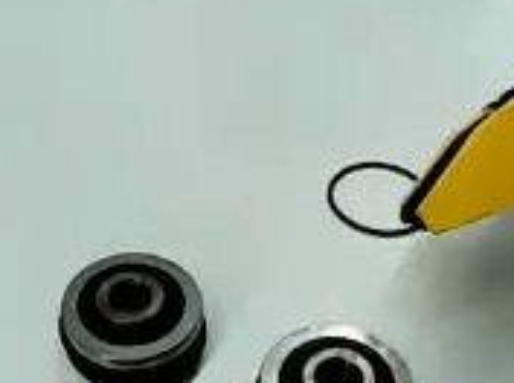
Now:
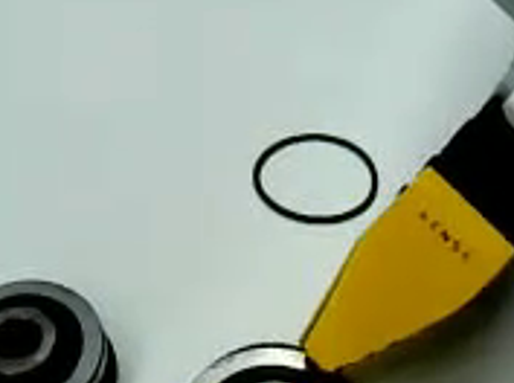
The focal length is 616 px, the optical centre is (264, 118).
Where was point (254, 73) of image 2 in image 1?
[333, 104]
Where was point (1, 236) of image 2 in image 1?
[106, 217]
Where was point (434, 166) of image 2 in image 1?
moved
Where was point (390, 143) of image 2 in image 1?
hidden
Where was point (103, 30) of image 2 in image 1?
[199, 52]
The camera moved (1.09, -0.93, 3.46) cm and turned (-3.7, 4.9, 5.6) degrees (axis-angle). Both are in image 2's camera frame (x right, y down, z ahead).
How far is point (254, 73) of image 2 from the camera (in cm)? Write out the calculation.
Match in image 1: (333, 104)
Lens distortion: small
Corrected for the turn = (333, 104) rotated by (3.7, -4.9, -5.6) degrees = (277, 60)
Parallax in x = 277 − 254 = 23 px
Pixels from centre = 277 − 264 = 13 px
Depth = (focal length × move right − pixels from centre × move ahead) / parallax = (616 × 1.09 − 13 × 3.46) / 23 = (671.44 − 44.98) / 23 = 626.46 / 23 = 27.2 cm
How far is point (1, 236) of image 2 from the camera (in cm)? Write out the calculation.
Match in image 1: (106, 217)
Lens distortion: too large to triangulate
Depth by eye ≈ 18.4 cm
